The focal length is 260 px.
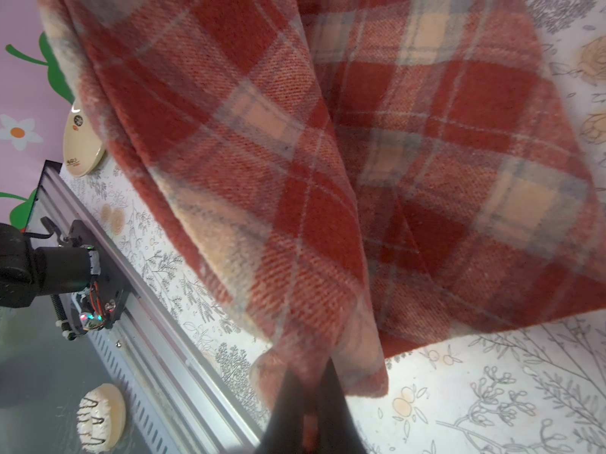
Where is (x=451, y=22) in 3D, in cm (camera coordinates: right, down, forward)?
(10.3, -13.3, 17.0)

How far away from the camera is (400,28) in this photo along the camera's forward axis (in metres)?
0.185

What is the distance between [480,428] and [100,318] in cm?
44.3

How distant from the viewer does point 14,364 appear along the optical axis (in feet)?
1.781

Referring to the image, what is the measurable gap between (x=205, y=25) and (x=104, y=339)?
17.24 inches

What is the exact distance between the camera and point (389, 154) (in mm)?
183

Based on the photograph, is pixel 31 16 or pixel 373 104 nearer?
pixel 373 104

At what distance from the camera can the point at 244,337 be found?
26.2cm

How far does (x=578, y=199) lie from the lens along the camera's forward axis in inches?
5.14

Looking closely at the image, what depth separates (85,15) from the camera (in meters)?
0.083

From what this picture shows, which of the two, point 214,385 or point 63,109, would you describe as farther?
point 63,109

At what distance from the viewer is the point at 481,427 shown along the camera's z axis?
0.161 metres

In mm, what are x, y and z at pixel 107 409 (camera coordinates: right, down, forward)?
(-237, 208, 323)

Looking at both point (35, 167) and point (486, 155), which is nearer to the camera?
point (486, 155)

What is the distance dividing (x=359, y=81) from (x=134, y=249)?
1.184 feet

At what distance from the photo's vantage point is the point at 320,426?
2.51 inches

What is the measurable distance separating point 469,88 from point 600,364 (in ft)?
0.547
